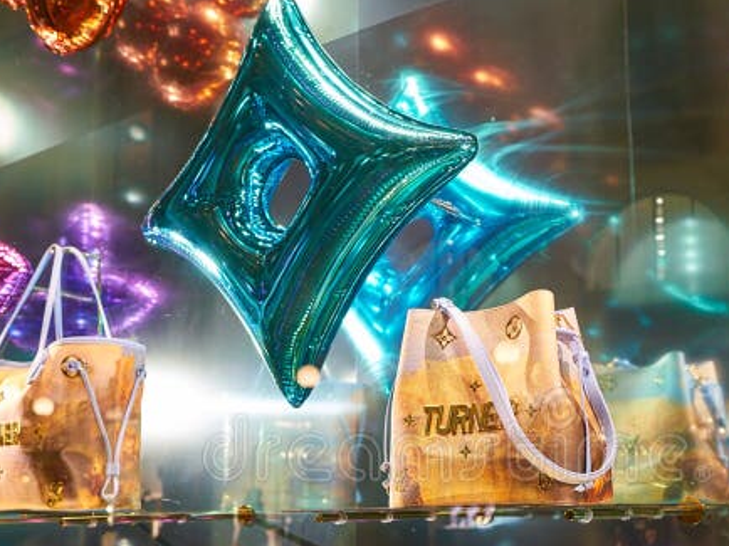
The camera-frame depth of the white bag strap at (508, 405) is 1.67 m.
